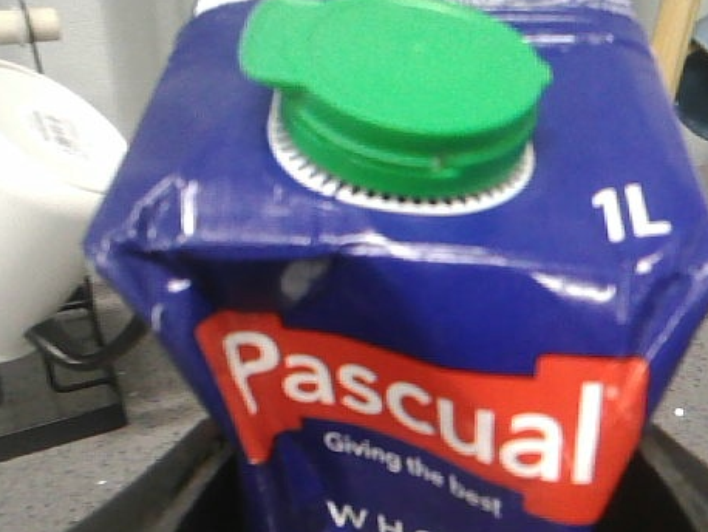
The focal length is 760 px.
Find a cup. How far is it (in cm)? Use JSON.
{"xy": [19, 156], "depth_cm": 26.1}
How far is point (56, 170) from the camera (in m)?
0.27
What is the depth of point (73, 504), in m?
0.32
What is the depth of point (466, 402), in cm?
7.9
